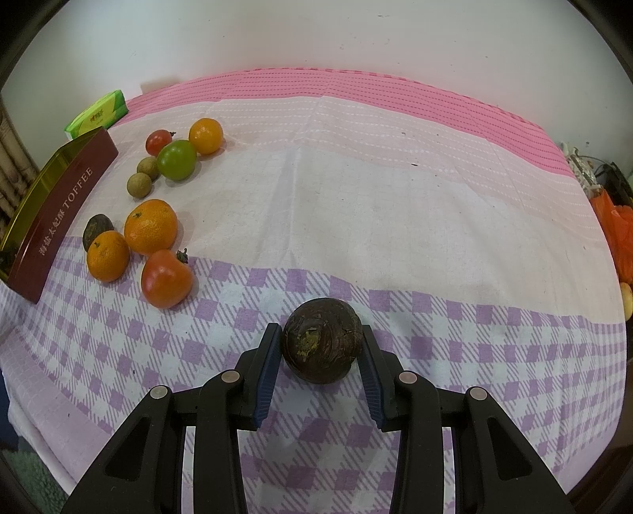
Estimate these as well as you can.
Project the centers of the orange fruit located at [150, 229] and the dark brown round fruit located at [321, 339] onto the image's horizontal axis. Which end of the resulting interval, left or right, comes from the dark brown round fruit located at [321, 339]?
right

In the image, which direction should the orange fruit located at [150, 229] be nudged to increase its distance from the dark brown round fruit located at [321, 339], left or right?
left

If the picture were mirrored top-to-bottom, would the orange fruit located at [150, 229] then sit nearer the top edge than the dark brown round fruit located at [321, 339]?
no

